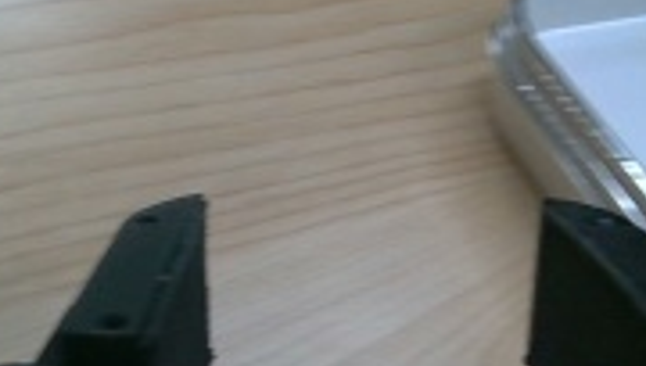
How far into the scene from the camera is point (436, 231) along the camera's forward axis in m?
0.18

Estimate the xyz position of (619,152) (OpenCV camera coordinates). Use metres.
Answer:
(0.063, -0.006, 0.168)

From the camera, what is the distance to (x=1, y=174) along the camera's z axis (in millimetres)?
160

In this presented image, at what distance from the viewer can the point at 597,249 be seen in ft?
0.29

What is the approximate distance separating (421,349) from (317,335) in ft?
0.07

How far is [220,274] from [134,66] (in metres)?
0.06

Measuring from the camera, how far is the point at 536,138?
18.5 centimetres

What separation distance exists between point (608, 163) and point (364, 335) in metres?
0.07

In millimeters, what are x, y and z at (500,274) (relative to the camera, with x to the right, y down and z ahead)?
(40, 21, 177)

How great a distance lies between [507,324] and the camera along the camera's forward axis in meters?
0.17

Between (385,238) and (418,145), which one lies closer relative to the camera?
(385,238)

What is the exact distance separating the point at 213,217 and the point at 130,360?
9.8cm

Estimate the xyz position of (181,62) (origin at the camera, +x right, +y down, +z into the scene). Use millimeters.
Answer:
(-35, -30, 193)

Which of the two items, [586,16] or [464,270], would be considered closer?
[464,270]

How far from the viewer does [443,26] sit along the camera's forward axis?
0.750 feet

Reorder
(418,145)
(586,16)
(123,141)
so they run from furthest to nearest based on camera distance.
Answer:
(586,16) → (418,145) → (123,141)

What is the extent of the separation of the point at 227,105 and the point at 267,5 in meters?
0.04

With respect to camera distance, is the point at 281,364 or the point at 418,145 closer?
the point at 281,364

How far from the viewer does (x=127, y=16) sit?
0.20 m

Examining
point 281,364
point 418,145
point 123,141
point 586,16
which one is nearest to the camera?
point 281,364

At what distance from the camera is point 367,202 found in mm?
180

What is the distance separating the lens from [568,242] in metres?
0.09
